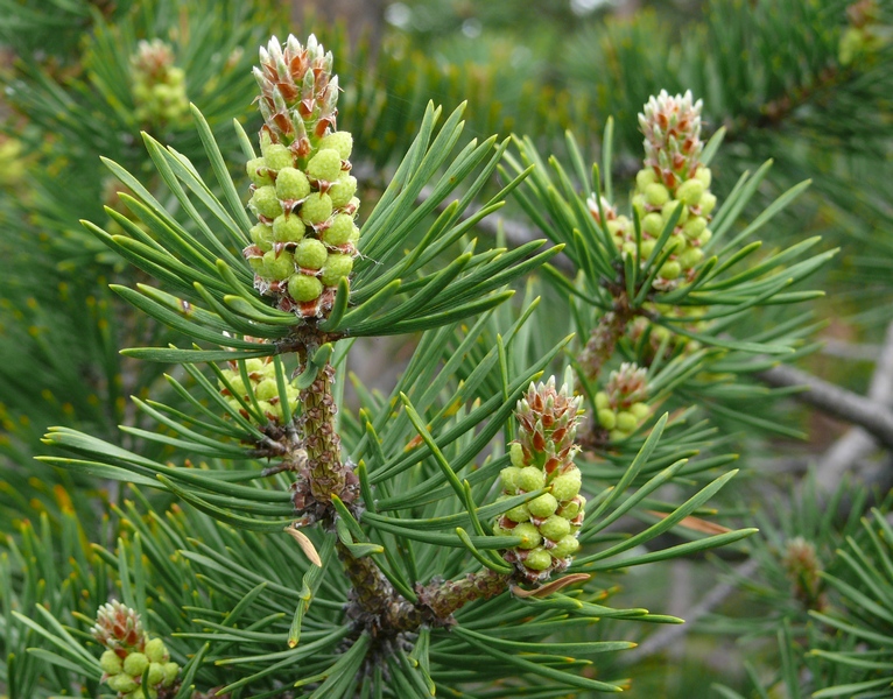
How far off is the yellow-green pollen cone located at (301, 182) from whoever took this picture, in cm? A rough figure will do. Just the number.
21
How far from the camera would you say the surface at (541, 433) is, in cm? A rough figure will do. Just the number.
23
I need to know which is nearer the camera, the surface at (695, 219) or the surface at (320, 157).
surface at (320, 157)
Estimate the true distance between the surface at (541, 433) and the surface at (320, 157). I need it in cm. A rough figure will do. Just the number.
6
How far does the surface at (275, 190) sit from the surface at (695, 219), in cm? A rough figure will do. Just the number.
10
